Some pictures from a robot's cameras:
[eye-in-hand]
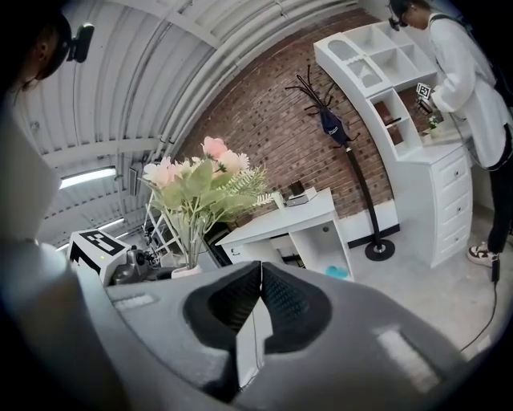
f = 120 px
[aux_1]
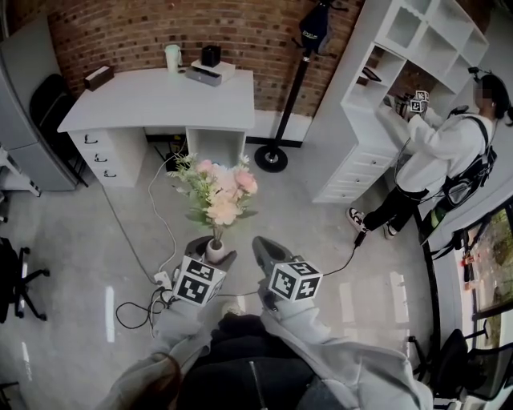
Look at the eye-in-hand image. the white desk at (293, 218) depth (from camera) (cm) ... 85.4
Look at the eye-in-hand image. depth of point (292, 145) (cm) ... 119.3
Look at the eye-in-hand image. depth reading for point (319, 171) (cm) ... 114.1
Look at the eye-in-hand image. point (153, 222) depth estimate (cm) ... 217.5
